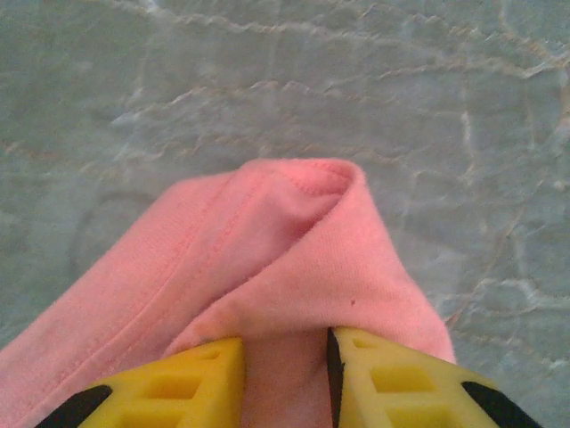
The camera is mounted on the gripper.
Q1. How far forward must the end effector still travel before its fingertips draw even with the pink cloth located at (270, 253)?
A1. about 0.7 centimeters

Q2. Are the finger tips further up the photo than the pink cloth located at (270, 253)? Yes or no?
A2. no

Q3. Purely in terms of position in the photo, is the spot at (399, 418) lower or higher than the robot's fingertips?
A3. lower

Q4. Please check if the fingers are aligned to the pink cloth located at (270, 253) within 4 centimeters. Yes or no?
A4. yes

